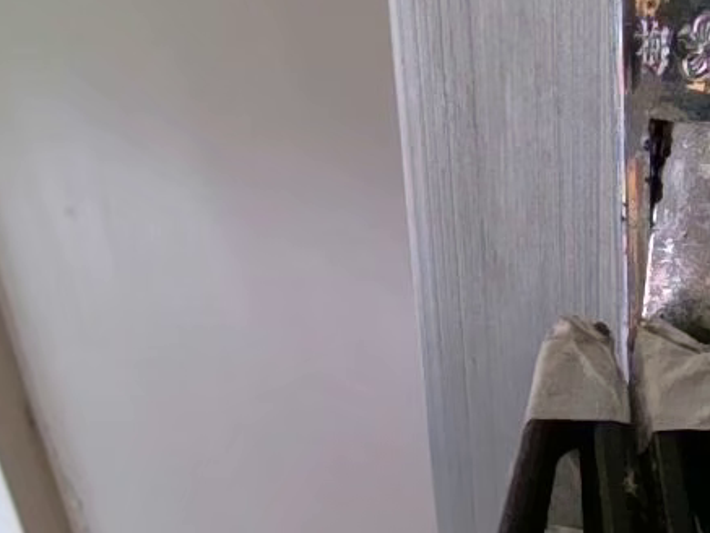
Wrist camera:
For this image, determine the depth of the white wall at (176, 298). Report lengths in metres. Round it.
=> Close to 0.59 metres.
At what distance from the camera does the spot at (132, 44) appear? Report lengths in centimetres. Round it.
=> Depth: 52 centimetres.
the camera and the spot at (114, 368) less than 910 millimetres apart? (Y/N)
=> Y
